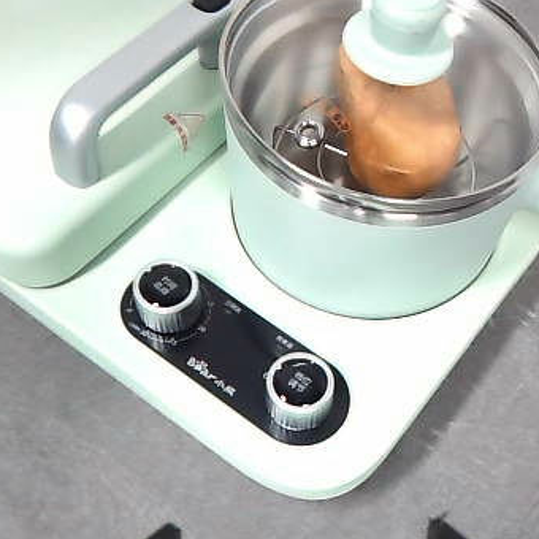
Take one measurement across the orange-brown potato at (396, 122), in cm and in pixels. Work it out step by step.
True size ≈ 5.2 cm
Endpoints: (349, 122), (458, 122)
Apparent size = 458 - 349 = 109 px
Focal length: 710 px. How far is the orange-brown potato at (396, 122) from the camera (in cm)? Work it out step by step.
Depth = focal length × true size / apparent size = 710 × 5.2 / 109 = 33.9 cm
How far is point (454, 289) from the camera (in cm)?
37.5
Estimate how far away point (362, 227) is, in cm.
31.0
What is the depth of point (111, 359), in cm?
36.1
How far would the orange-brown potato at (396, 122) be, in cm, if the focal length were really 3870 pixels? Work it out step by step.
Depth = focal length × true size / apparent size = 3870 × 5.2 / 109 = 184.6 cm
